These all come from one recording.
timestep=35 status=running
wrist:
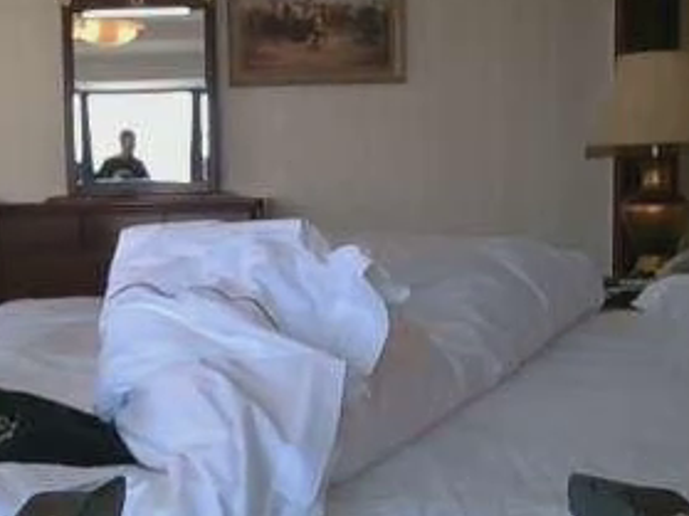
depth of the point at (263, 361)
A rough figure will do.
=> around 3 feet
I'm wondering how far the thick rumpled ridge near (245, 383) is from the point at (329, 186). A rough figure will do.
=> around 11 feet
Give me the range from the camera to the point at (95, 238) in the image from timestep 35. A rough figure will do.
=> around 13 feet
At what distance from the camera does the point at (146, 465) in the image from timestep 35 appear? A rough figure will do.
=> around 3 feet
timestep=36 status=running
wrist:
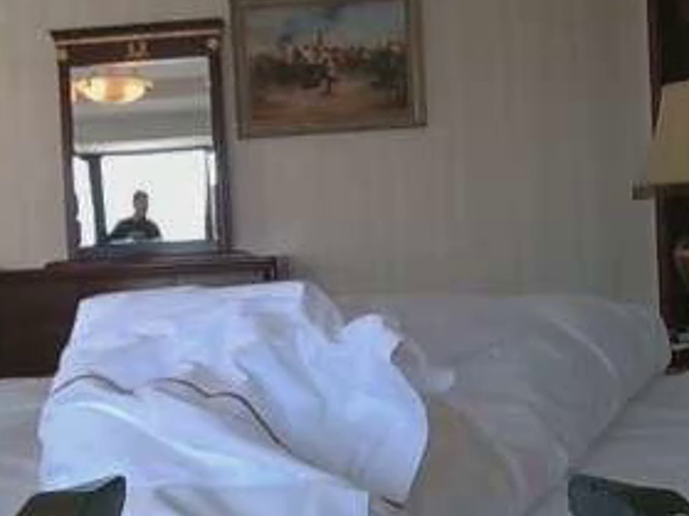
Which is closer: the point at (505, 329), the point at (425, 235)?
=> the point at (505, 329)
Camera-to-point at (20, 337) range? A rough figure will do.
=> around 12 feet
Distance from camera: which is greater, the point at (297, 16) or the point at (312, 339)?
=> the point at (297, 16)
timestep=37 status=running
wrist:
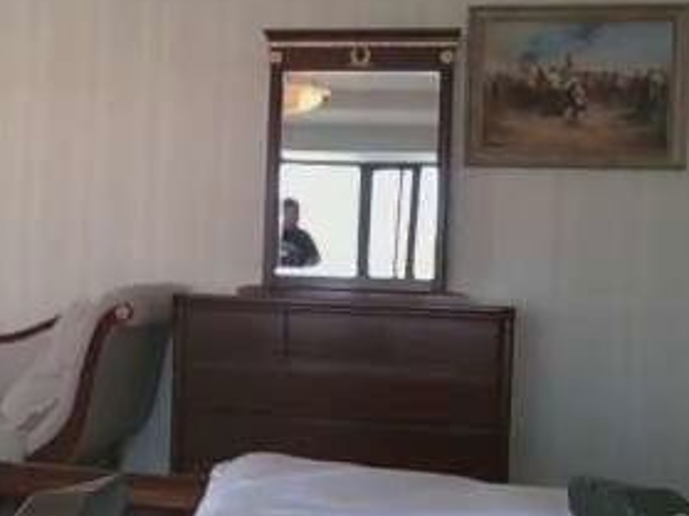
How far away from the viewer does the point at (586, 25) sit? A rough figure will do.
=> around 12 feet
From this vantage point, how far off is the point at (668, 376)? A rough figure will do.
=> around 12 feet
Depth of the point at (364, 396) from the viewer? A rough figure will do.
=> around 11 feet
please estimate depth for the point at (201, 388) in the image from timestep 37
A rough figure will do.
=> around 11 feet
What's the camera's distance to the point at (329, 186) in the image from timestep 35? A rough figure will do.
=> around 15 feet
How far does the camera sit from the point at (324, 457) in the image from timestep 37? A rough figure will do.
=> around 11 feet
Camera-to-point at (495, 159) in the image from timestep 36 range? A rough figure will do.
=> around 13 feet
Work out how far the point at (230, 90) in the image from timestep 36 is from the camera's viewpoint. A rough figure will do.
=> around 13 feet
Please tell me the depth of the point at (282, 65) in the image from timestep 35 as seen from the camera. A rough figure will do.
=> around 14 feet
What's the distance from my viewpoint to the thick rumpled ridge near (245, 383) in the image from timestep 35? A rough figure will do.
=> around 3 feet
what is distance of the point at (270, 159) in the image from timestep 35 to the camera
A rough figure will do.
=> around 14 feet
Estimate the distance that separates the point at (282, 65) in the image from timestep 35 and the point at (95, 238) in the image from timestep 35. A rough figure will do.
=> around 4 feet
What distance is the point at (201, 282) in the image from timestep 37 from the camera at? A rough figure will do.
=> around 12 feet
